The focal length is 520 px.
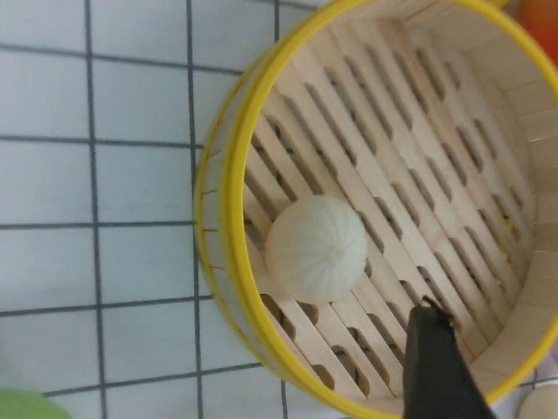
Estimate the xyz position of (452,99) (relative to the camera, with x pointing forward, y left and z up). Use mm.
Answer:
(317, -106, 67)

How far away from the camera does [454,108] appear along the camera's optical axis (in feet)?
1.041

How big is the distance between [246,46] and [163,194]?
96mm

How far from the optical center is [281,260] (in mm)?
250

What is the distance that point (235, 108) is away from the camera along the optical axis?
0.811 ft

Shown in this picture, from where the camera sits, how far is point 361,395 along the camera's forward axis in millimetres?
279

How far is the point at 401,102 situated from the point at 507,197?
3.79 inches

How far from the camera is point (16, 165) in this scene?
0.262m

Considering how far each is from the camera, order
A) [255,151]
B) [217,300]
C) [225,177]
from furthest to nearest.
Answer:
1. [217,300]
2. [255,151]
3. [225,177]

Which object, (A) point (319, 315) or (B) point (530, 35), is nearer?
(A) point (319, 315)

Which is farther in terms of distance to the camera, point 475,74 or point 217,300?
point 475,74

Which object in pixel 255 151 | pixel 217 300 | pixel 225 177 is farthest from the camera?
pixel 217 300

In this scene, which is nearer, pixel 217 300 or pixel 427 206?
pixel 217 300

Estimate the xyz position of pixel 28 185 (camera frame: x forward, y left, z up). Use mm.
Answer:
(264, 120, 11)

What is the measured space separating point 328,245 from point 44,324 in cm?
14.4

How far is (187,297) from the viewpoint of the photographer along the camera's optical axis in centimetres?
28.9

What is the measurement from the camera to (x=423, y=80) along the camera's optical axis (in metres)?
0.309

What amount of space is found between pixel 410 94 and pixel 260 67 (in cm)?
10.2

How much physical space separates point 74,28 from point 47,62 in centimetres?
2.2

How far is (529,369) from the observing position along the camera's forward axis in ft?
0.926

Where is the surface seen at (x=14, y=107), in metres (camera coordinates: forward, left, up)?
(0.261, 0.125, 0.048)

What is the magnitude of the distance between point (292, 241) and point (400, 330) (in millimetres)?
96

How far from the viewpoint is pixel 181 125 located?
0.946 ft
